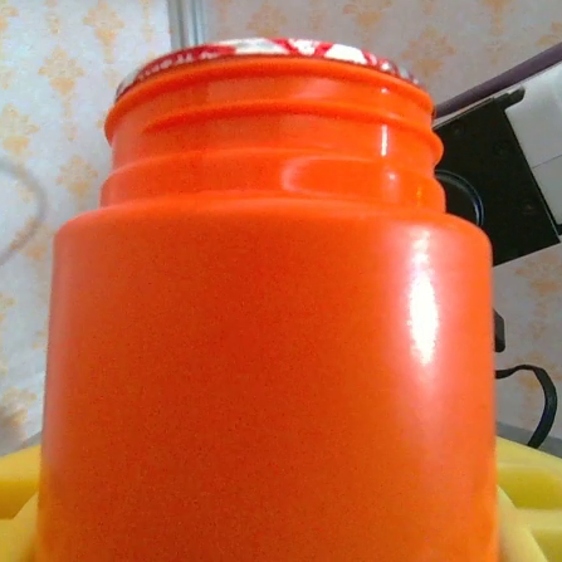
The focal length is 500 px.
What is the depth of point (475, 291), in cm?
5.8
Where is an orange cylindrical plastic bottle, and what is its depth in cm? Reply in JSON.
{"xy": [270, 379], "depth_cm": 4.8}
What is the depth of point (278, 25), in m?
0.65
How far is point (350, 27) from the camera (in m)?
0.60
